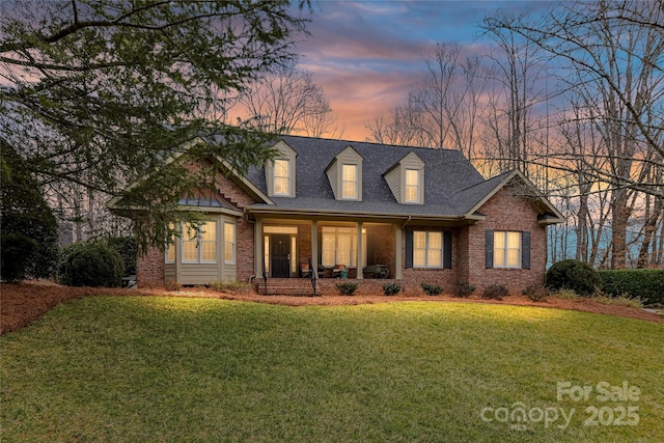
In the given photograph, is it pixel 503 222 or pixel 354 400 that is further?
pixel 503 222

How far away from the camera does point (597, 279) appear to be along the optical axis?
15.0 meters

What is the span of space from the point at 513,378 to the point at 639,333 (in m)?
5.75

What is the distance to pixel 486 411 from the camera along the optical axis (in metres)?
5.09

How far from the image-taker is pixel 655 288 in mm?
14250

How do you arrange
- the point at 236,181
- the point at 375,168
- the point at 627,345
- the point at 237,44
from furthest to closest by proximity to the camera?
1. the point at 375,168
2. the point at 236,181
3. the point at 627,345
4. the point at 237,44

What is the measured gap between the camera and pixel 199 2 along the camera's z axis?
5.39m

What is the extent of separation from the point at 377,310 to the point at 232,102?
6445mm

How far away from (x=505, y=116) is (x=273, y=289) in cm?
1975

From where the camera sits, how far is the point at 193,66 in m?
6.62

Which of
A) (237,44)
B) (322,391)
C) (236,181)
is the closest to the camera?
(322,391)

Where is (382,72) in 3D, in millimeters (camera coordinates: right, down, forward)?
(2209, -6560, 16500)

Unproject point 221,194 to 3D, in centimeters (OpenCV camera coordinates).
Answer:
(-412, -101, 1401)

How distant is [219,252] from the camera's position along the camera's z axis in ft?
43.8

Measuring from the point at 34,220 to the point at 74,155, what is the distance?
2.98 m

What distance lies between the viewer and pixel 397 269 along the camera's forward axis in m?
15.6

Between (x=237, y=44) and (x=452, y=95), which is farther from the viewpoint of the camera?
(x=452, y=95)

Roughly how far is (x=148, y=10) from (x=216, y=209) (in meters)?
7.76

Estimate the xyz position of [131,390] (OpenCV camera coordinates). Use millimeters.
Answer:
(-2809, 2366, 5258)

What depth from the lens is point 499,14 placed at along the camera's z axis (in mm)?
4871

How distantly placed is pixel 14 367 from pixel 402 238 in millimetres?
13031

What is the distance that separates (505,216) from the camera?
16109 mm
